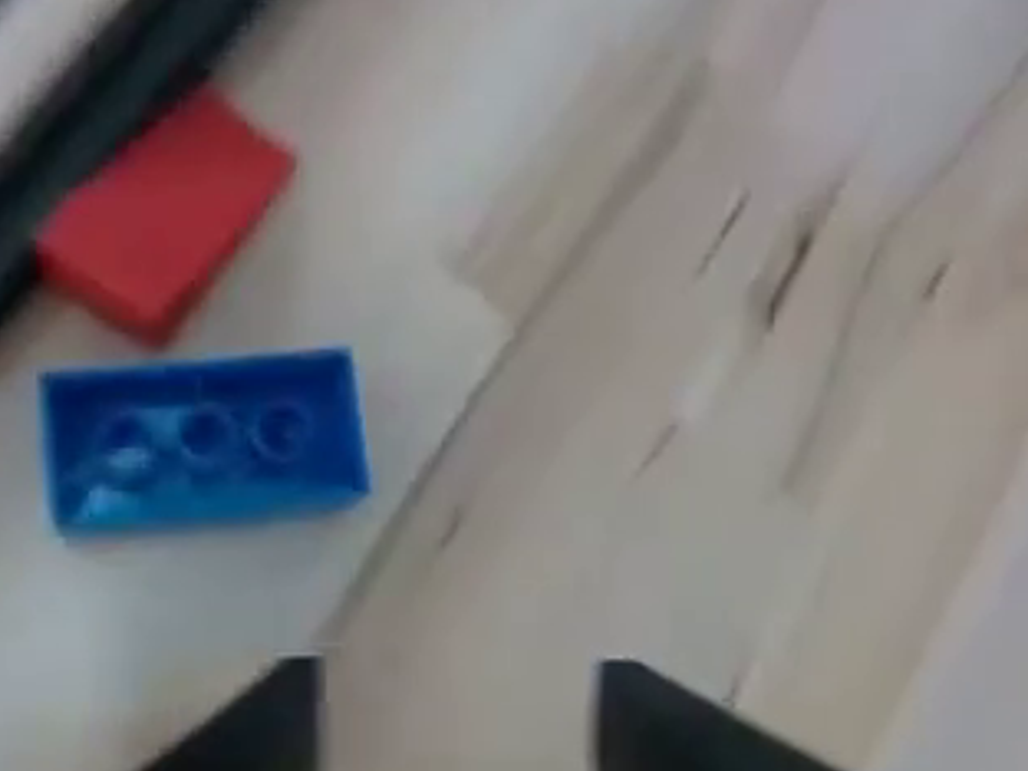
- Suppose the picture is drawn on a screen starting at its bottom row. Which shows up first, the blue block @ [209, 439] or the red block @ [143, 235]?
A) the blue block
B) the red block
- A)
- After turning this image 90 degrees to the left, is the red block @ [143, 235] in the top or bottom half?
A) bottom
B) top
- A)
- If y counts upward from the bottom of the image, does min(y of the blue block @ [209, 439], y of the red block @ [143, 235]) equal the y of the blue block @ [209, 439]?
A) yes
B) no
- A)
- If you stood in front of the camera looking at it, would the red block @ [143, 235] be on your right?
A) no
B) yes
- B)
